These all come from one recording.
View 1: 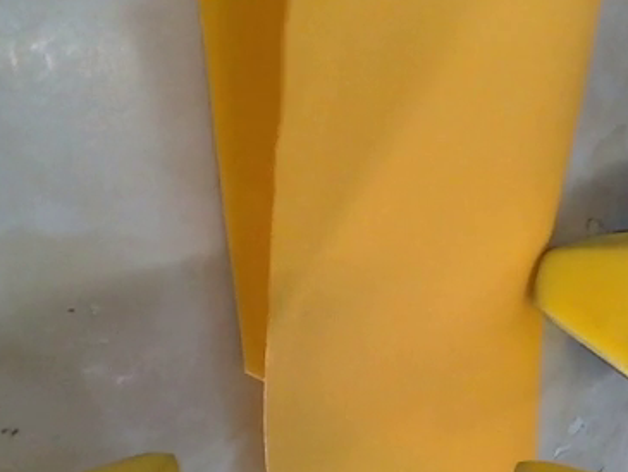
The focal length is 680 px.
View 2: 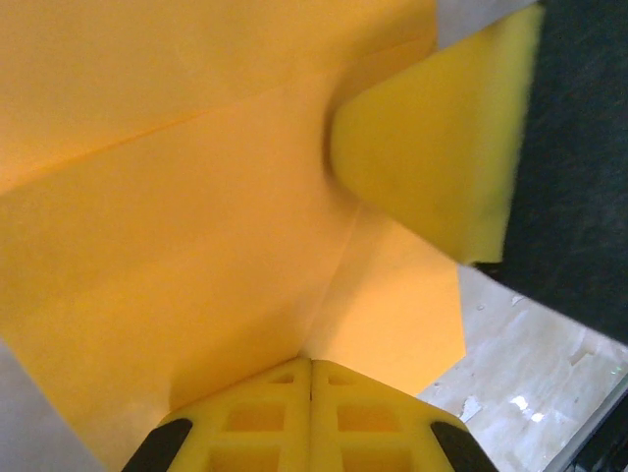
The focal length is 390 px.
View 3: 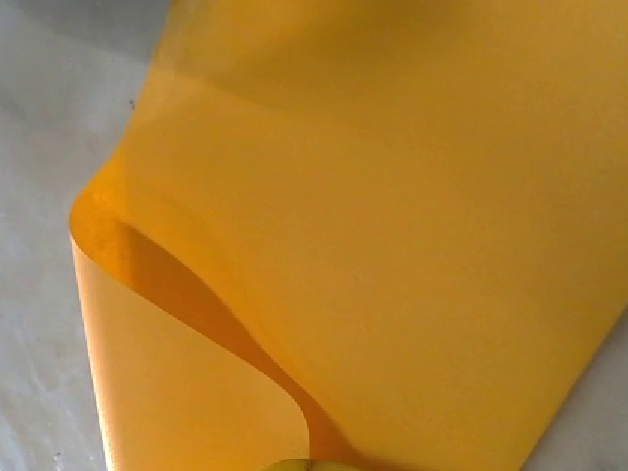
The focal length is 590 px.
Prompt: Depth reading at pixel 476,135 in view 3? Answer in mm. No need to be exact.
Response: ~86 millimeters

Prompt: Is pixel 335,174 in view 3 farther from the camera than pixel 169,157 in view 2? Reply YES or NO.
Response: YES

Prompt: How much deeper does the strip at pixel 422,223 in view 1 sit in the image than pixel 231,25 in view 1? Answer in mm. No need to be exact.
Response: ~40 millimeters

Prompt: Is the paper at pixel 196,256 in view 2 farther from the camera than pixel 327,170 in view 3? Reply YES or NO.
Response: NO

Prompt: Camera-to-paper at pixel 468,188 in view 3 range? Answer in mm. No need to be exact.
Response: ~86 millimeters

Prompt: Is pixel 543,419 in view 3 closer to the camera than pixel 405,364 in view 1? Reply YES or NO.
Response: YES

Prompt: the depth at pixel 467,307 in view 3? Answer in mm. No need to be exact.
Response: ~86 millimeters

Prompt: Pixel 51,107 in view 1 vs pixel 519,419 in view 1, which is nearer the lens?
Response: pixel 51,107 in view 1

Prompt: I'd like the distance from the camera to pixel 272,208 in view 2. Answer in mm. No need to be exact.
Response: ~76 millimeters

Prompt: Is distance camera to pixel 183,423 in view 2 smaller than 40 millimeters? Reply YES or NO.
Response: NO

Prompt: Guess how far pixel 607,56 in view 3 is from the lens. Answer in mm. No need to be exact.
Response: ~77 millimeters

